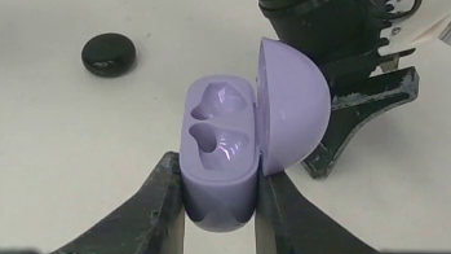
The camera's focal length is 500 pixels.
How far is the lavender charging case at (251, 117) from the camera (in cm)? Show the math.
Actual size ≈ 4.6 cm
Endpoints: (185, 190), (307, 58)
Size in the image = √((307 - 185)² + (190 - 58)²) = 180 px
Distance from the camera = focal length · actual size / size in the image = 500 · 4.6 / 180 = 12.8 cm
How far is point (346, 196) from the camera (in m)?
0.372
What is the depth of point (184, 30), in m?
0.508
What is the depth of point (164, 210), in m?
0.100
